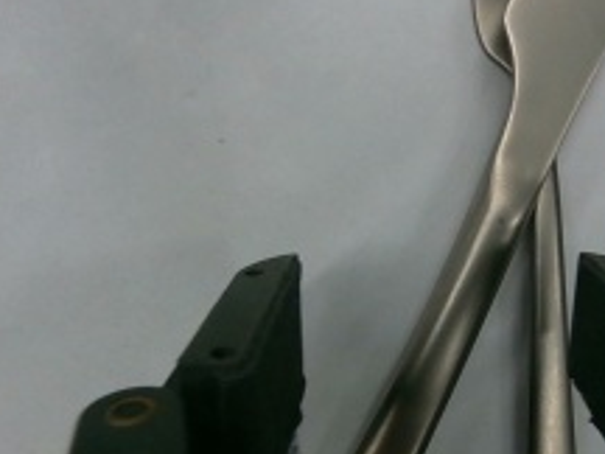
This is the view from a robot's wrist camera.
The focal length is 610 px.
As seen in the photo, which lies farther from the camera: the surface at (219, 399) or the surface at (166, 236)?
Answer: surface at (166, 236)
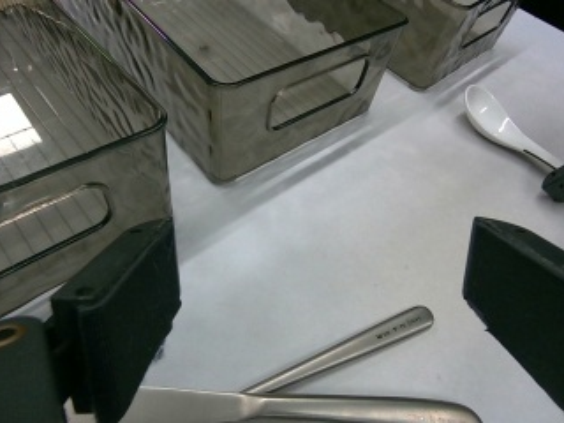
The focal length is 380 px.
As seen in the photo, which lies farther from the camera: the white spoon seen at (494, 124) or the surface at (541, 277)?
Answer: white spoon seen at (494, 124)
